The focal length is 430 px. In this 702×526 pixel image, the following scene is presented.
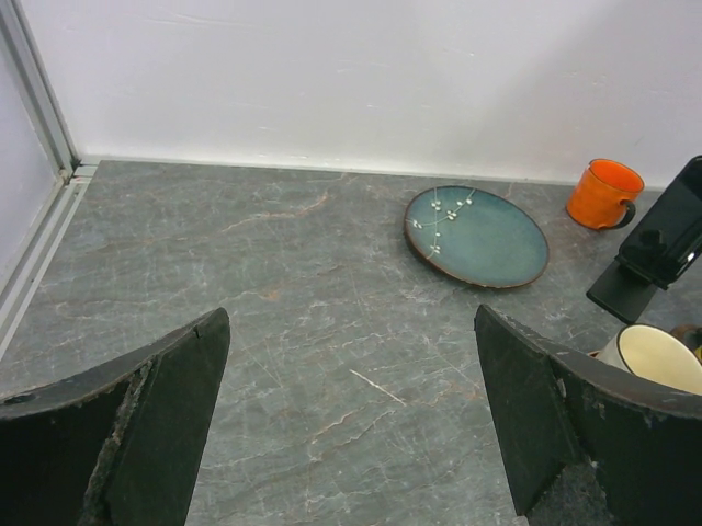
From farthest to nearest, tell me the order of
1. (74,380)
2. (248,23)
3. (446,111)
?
1. (446,111)
2. (248,23)
3. (74,380)

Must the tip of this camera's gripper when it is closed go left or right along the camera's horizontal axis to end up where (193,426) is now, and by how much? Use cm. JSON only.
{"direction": "left", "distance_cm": 4.3}

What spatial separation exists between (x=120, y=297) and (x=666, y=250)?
659mm

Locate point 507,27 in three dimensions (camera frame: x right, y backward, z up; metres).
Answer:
(0.218, -0.618, 0.344)

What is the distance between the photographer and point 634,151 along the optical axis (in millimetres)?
805

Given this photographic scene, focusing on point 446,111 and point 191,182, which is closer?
point 191,182

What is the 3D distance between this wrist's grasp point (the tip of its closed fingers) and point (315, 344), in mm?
342

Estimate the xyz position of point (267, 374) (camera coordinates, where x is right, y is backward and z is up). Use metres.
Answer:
(-0.094, -0.447, -0.114)

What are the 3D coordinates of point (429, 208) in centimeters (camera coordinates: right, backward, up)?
(11.0, -65.5, 8.6)

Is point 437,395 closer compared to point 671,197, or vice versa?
point 437,395

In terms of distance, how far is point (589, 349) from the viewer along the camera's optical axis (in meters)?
0.53

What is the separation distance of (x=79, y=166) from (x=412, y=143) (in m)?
0.54

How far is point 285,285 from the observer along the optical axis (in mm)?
533

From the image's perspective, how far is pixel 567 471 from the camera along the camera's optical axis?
0.278ft

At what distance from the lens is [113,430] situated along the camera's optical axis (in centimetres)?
7.9

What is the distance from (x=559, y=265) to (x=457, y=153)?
0.870 ft

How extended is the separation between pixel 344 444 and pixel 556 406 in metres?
0.35

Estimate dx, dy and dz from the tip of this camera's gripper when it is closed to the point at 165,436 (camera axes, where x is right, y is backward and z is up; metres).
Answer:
(-0.043, 0.050, -0.022)

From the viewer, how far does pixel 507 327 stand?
120 millimetres

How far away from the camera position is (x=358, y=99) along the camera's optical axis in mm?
668

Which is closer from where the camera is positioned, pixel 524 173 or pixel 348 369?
pixel 348 369

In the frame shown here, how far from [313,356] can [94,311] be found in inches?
9.66

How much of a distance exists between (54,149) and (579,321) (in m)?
0.79

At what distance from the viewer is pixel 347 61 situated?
62.6cm

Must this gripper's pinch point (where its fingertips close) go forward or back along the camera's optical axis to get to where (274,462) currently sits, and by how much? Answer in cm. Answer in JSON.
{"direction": "forward", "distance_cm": 23.9}

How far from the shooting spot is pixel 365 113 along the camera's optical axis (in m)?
0.69

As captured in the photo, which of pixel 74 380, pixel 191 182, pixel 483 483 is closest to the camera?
pixel 74 380
